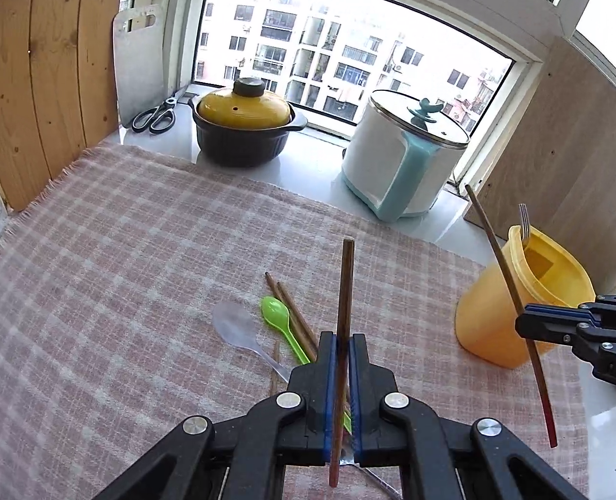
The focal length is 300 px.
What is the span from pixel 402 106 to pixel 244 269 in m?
0.323

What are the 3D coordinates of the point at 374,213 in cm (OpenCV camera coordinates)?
(10.0, -5.6, 44.2)

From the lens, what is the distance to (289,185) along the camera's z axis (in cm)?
44.7

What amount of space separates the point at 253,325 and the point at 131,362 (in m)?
0.128

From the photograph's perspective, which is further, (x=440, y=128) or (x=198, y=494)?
(x=440, y=128)

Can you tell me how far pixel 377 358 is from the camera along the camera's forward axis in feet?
0.954

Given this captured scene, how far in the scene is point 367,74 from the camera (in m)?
0.516

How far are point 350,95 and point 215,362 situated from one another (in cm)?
54.6

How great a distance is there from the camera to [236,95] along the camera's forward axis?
1.300 feet

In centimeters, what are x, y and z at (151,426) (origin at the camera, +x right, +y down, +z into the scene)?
(-13.8, 14.6, 19.7)

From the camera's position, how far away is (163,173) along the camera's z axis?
401 millimetres

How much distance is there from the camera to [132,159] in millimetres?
408

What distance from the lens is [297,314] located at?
0.985ft

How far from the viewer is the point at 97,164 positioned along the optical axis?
38.4 centimetres

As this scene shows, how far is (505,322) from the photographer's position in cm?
25.7

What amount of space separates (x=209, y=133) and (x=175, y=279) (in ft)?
0.717

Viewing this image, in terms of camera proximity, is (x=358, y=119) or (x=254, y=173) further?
(x=358, y=119)

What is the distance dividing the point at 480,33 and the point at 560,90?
170 mm

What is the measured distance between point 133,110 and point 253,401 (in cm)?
55.8

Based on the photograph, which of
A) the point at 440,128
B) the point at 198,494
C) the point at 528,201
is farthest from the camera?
the point at 528,201

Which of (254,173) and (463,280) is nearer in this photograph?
(463,280)

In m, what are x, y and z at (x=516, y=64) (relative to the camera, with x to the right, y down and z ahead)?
(0.374, -0.360, 0.377)

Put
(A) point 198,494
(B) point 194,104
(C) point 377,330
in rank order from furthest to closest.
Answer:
(B) point 194,104 → (C) point 377,330 → (A) point 198,494
